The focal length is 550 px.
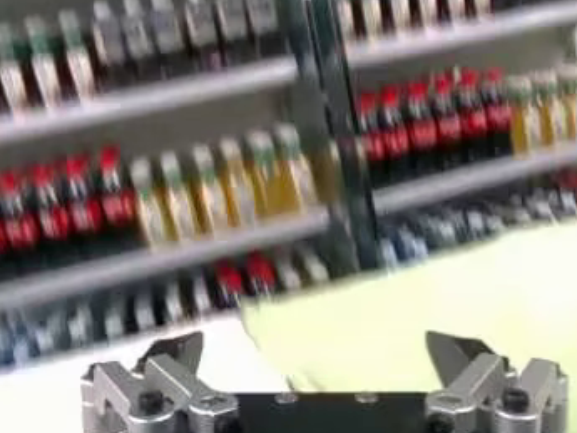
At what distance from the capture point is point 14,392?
385 mm

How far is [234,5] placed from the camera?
3.589 ft

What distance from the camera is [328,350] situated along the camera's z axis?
1.241 ft

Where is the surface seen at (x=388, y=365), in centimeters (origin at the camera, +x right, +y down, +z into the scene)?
(6.4, 9.5, 35.4)

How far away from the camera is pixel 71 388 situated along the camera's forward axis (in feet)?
1.246

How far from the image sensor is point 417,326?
0.389 meters

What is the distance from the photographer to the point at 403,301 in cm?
42.4

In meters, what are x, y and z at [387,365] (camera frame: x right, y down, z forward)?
(0.063, 0.095, 0.354)

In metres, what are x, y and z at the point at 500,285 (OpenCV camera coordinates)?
(0.162, 0.052, 0.423)

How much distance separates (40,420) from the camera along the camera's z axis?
0.351 metres

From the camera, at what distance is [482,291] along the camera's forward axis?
1.379ft

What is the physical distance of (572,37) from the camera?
1418 millimetres
